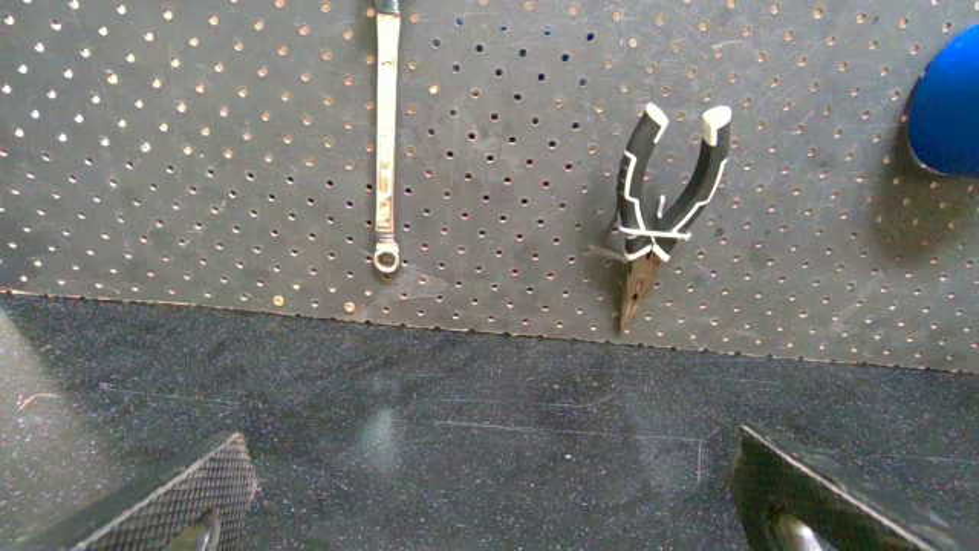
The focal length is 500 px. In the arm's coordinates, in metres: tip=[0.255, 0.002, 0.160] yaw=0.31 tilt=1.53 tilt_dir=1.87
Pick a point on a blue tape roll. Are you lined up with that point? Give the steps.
Blue tape roll: at (946, 104)
Going straight down, the gripper lands: below the image
Offset right in the image ~ 0.255 m
Offset up in the image ~ 0.252 m
Image right, in the arm's axes = (cos(yaw), sin(yaw)) = (cos(0.31), sin(0.31)) = (0.952, 0.305)
Image up, in the arm's axes = (-sin(yaw), cos(yaw)) = (-0.305, 0.952)
Move = offset right * image right + offset up * image up = 0.255 * (0.952, 0.305) + 0.252 * (-0.305, 0.952) = (0.166, 0.318) m
Goal = tip + move = (0.255, 0.002) + (0.166, 0.318) = (0.421, 0.320) m
Length of the move = sqrt(0.166**2 + 0.318**2) = 0.359 m
Lined up (within 0.02 m)? 0.359 >= 0.02, so no
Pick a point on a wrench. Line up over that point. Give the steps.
Wrench: at (387, 138)
Going straight down, the gripper lands: below the image
Offset right in the image ~ -0.073 m
Offset up in the image ~ 0.247 m
Image right, in the arm's axes = (cos(yaw), sin(yaw)) = (cos(0.31), sin(0.31)) = (0.952, 0.305)
Image up, in the arm's axes = (-sin(yaw), cos(yaw)) = (-0.305, 0.952)
Move = offset right * image right + offset up * image up = -0.073 * (0.952, 0.305) + 0.247 * (-0.305, 0.952) = (-0.145, 0.213) m
Goal = tip + move = (0.255, 0.002) + (-0.145, 0.213) = (0.110, 0.215) m
Length of the move = sqrt((-0.145)**2 + 0.213**2) = 0.258 m
Lined up before the move (within 0.02 m)? 0.258 >= 0.02, so no
